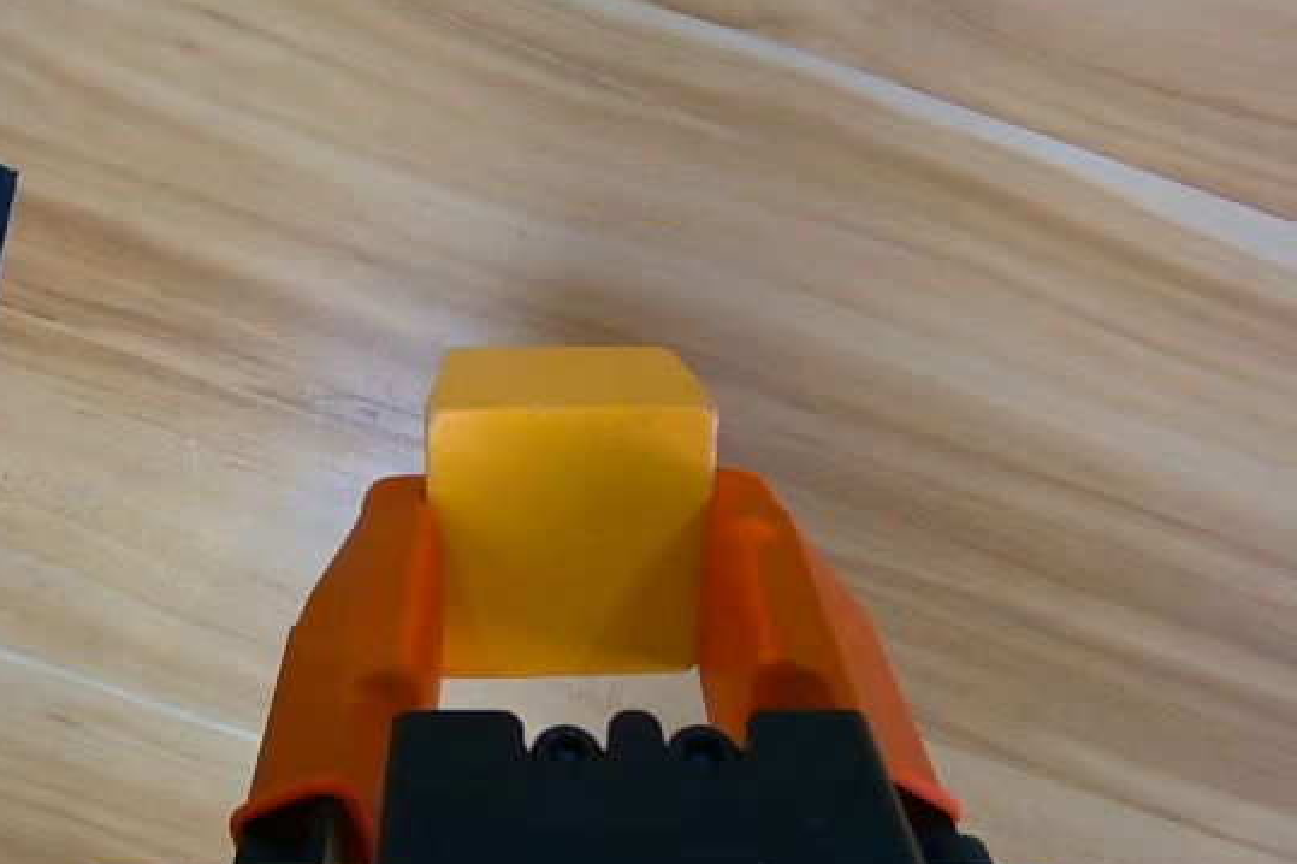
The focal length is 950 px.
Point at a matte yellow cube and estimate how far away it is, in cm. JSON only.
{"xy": [566, 456], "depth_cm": 13.1}
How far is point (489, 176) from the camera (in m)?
0.236
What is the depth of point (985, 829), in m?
0.264
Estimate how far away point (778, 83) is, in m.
0.228
